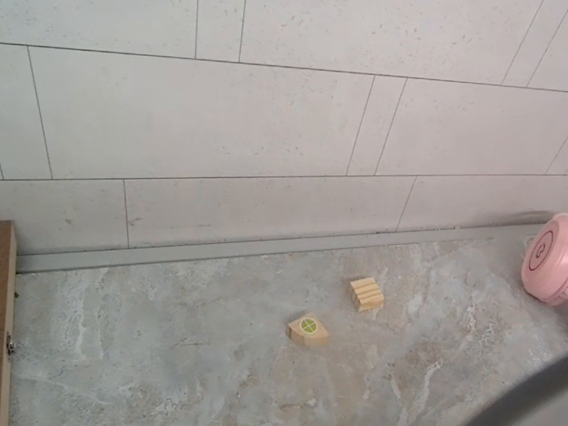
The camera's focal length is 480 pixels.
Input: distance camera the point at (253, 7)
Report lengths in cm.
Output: 40.9 cm
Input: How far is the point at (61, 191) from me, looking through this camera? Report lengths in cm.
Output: 49.1 cm
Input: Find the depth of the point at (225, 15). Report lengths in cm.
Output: 41.0 cm
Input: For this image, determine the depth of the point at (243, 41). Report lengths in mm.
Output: 426 mm
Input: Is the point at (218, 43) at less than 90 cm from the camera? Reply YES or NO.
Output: YES
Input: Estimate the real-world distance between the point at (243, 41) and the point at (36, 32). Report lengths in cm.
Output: 15.2 cm
